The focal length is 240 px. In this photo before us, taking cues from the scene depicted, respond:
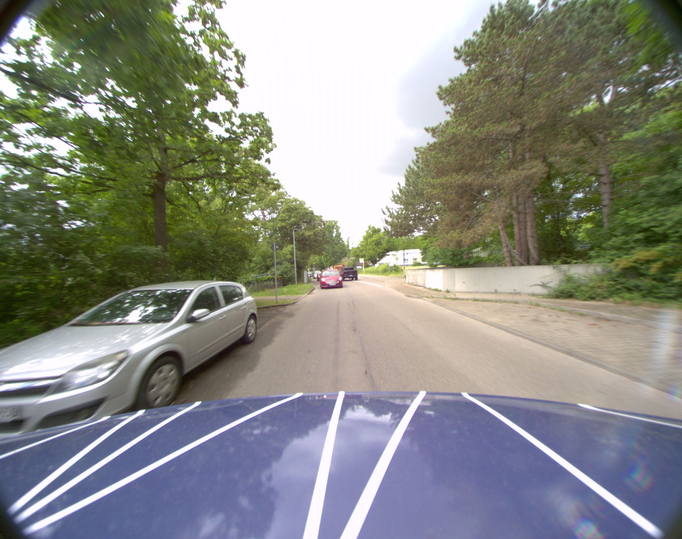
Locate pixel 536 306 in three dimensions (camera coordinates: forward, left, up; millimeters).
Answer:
(7705, -6260, -1091)

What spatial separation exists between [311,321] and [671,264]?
9.61 metres

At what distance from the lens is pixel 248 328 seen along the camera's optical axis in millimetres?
5284

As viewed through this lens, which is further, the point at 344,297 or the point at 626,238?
the point at 344,297

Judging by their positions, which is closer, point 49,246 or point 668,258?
point 49,246

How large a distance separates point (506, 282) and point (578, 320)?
12.0ft

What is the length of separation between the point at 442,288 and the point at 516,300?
3242mm

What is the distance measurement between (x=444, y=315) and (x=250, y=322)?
6.03 metres

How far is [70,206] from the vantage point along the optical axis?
16.8ft

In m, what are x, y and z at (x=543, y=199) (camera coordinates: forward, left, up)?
(14.34, -12.04, 4.35)

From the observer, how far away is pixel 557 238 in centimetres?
1790

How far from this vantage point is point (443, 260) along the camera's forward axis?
891 inches

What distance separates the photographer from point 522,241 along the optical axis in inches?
405

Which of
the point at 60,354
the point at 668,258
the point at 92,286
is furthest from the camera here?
the point at 668,258

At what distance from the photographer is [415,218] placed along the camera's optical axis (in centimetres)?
2611

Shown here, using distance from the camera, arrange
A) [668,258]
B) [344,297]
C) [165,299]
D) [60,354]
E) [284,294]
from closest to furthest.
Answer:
[60,354] → [165,299] → [668,258] → [344,297] → [284,294]

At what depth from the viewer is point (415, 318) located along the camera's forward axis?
25.2 feet

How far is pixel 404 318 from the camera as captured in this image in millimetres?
7816

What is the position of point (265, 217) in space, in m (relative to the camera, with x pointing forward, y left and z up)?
(36.21, 11.55, 8.25)

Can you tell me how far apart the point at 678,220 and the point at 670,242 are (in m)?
1.69

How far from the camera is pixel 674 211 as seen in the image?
6.38 metres

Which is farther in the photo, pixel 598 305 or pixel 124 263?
pixel 598 305

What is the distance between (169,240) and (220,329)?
21.0ft
